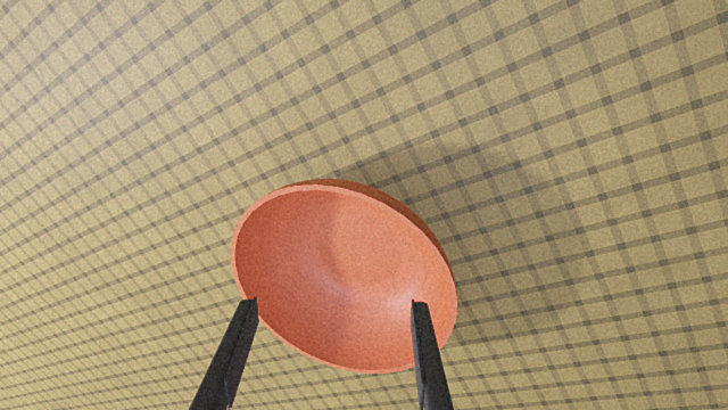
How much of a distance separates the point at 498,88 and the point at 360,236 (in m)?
0.118

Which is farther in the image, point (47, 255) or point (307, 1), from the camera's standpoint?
point (47, 255)

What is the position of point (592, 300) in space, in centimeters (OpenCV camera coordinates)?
(12.7, 5.3, 26.9)

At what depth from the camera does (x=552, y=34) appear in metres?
0.207

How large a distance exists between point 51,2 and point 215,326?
0.810 ft

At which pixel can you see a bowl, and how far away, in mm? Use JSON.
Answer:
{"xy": [342, 273], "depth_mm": 310}

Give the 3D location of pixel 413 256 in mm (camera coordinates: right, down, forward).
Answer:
(29, 31, 285)

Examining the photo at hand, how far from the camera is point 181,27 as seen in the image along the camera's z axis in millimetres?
258

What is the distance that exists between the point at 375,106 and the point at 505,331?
162 mm

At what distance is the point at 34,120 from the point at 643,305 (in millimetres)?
397

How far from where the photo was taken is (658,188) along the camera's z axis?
8.94 inches

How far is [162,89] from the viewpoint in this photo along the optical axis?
11.13 inches

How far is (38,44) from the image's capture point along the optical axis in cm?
29.3

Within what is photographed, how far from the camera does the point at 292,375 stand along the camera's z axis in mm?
389

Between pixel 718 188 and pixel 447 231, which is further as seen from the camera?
pixel 447 231

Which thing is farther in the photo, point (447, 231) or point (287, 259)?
point (287, 259)

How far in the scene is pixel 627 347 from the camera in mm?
279

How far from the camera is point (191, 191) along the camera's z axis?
31.8cm
